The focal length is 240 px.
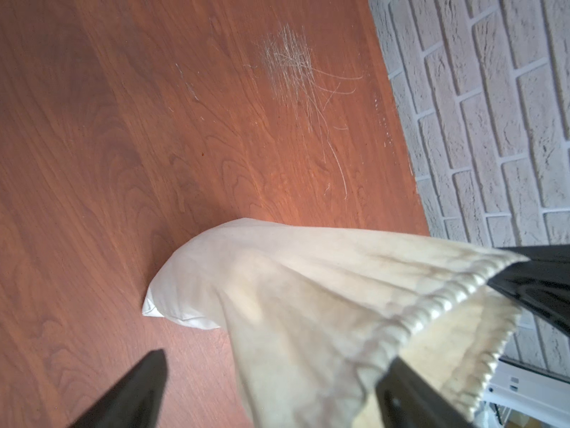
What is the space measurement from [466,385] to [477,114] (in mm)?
605

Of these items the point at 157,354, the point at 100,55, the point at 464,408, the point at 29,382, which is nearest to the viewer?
the point at 157,354

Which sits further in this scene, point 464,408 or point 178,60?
point 178,60

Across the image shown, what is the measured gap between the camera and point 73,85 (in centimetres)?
27.3

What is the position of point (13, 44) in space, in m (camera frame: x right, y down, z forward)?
(-0.294, -0.172, 0.247)

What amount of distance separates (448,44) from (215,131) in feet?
1.77

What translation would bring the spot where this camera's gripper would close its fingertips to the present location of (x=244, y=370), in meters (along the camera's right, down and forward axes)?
(-0.011, 0.007, 0.002)

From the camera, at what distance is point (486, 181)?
0.58m

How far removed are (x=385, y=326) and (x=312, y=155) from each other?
404 mm

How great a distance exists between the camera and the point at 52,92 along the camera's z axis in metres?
0.26

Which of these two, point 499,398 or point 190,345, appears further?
point 499,398

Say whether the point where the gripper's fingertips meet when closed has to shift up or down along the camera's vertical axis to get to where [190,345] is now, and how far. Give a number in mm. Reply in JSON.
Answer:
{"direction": "down", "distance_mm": 117}

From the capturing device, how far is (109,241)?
0.915ft

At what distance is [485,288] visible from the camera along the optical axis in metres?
0.14

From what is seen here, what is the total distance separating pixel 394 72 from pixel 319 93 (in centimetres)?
29.6

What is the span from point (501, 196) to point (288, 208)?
494 millimetres

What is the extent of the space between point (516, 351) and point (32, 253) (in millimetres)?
1007

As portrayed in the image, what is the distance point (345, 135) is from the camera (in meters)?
0.52

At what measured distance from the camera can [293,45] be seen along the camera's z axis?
459mm

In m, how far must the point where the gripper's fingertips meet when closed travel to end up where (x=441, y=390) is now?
0.09

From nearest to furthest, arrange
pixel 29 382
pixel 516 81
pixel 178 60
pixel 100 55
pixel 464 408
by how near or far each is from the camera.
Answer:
pixel 464 408
pixel 29 382
pixel 100 55
pixel 178 60
pixel 516 81

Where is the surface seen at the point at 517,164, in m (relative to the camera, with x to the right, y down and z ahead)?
(0.475, -0.094, 0.527)

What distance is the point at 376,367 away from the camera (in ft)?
0.25

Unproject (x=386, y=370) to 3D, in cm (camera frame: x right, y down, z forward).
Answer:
(3.3, 4.8, 7.9)

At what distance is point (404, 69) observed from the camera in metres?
0.63

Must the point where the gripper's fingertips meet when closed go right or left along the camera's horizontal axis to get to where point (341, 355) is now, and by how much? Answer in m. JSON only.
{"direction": "right", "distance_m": 0.025}

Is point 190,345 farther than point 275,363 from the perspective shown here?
Yes
